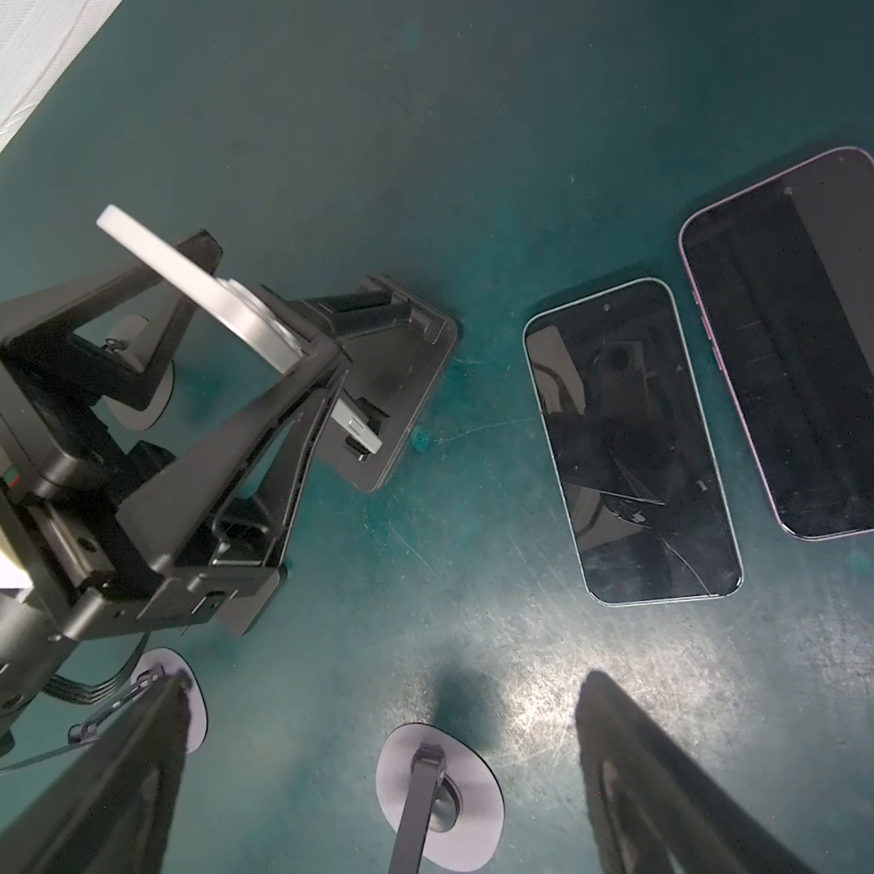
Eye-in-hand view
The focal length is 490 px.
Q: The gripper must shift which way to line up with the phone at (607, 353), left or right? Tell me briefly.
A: Relative to my fingers, the phone at (607, 353) is on my right.
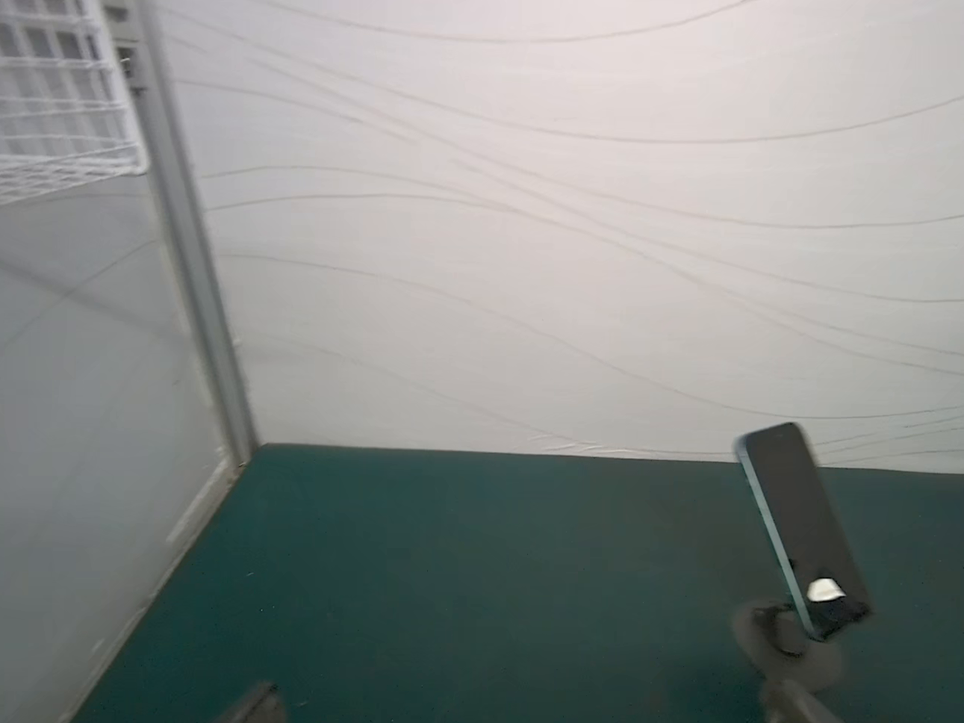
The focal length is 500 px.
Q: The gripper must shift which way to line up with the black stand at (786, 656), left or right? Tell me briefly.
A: Relative to my fingers, the black stand at (786, 656) is on my right.
